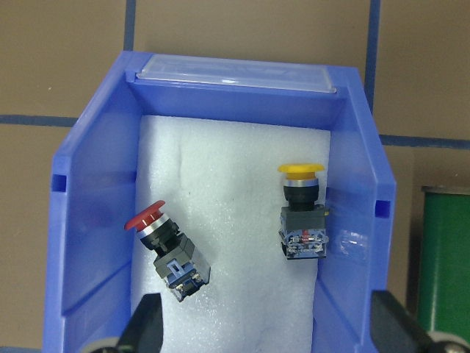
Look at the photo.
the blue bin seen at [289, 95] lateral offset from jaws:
Right 2.8 cm
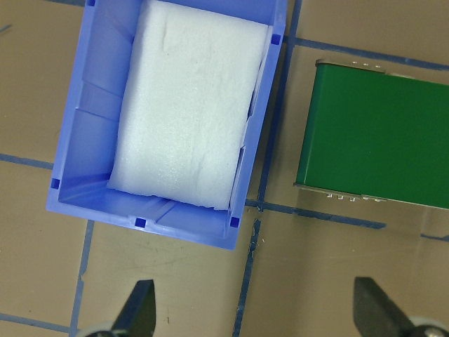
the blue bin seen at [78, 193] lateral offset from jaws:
Left 18.2 cm
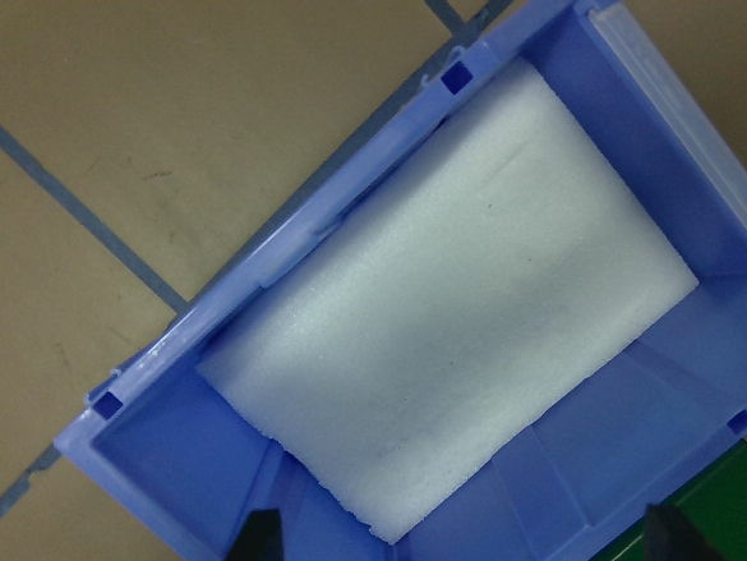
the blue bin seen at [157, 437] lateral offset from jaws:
Left 13.4 cm
